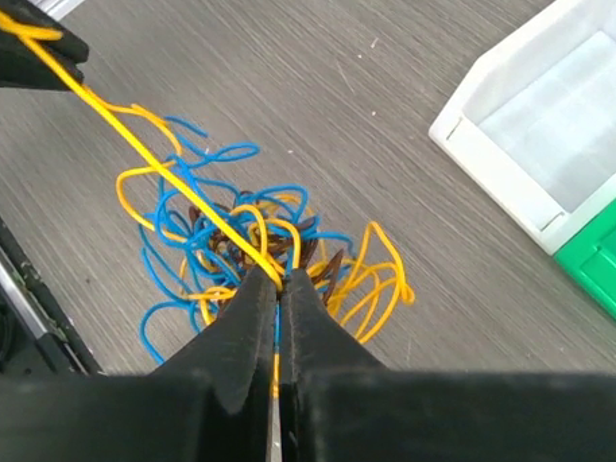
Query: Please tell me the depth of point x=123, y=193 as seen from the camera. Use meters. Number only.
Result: 0.473
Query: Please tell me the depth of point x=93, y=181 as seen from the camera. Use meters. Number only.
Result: 0.484
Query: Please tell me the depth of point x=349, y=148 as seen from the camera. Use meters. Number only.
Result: 0.459
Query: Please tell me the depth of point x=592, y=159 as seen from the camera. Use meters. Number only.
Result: 0.426
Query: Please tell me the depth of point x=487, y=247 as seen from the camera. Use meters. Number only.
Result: 0.419
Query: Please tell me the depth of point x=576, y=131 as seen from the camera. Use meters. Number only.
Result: 0.435
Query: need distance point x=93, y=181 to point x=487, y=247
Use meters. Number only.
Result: 0.319
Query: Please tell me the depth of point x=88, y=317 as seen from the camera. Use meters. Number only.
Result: 0.447
